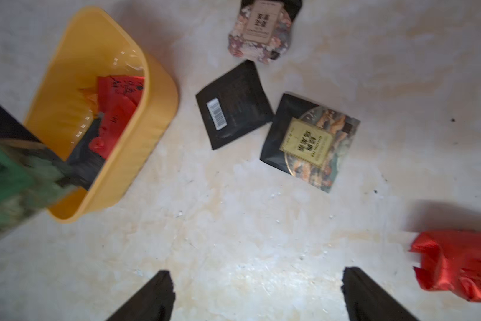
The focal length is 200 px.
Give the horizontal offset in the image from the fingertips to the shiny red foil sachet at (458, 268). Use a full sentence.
The off-center distance of the shiny red foil sachet at (458, 268) from the gripper centerline is 16 cm to the right.
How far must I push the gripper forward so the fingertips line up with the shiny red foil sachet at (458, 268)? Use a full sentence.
Ignoring sideways offset, the shiny red foil sachet at (458, 268) is ahead of the fingertips along the gripper's axis by 5 cm.
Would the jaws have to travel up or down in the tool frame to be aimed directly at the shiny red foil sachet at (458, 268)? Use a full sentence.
To aim directly at the shiny red foil sachet at (458, 268), the end effector must shift, in its own frame, down.
